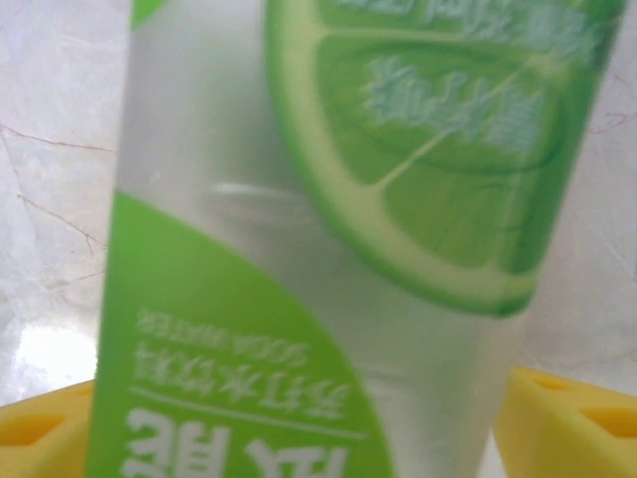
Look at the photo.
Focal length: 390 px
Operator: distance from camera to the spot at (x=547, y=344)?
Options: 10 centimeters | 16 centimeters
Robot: 10 centimeters
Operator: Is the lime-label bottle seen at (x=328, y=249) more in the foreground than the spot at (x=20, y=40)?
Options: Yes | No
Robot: Yes
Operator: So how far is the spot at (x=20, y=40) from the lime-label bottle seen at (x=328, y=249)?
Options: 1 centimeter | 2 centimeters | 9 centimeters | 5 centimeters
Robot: 9 centimeters
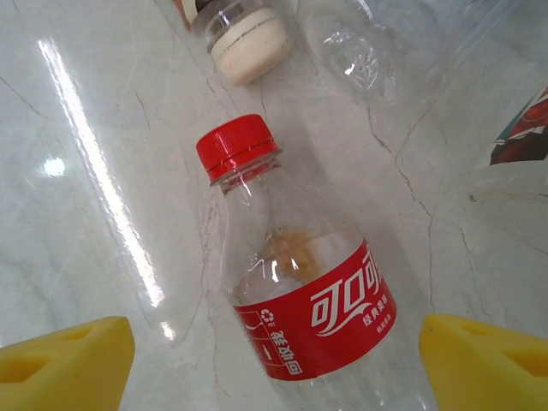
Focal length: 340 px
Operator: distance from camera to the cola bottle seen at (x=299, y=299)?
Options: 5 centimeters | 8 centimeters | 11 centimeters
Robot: 11 centimeters
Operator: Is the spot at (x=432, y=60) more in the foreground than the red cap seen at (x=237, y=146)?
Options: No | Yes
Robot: No
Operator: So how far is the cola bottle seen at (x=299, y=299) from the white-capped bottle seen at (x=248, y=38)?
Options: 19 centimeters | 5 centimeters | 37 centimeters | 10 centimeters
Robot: 10 centimeters
